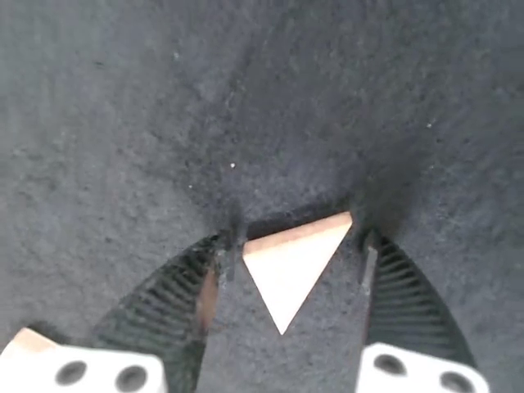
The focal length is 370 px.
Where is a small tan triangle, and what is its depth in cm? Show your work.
Pixel: (291, 265)
Edge pixels: (259, 238), (319, 276)
Apparent size = sqrt((319 - 259)^2 + (276 - 238)^2) = 71 px
True size ≈ 2.2 cm
Distance = focal length * true size / apparent size = 370 * 2.2 / 71 = 11.5 cm
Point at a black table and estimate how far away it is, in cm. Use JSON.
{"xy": [124, 98], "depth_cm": 10.4}
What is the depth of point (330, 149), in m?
0.10
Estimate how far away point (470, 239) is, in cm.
11.3
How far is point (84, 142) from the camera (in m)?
0.11
